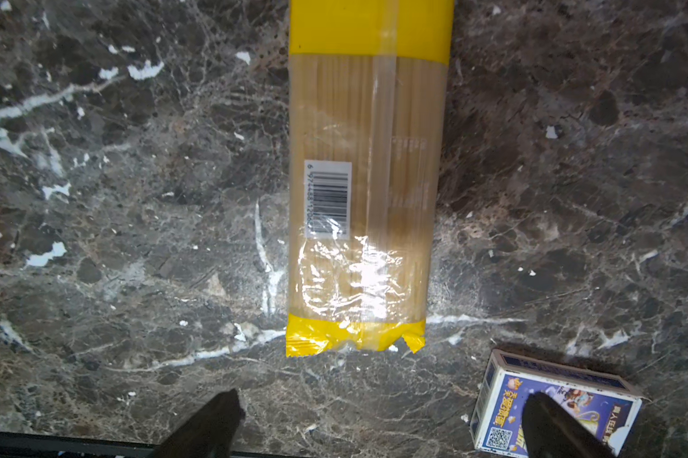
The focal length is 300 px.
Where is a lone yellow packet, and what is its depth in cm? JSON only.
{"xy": [362, 142], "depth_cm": 15.1}
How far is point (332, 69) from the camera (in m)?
0.144
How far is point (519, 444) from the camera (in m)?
0.198
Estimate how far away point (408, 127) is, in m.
0.150
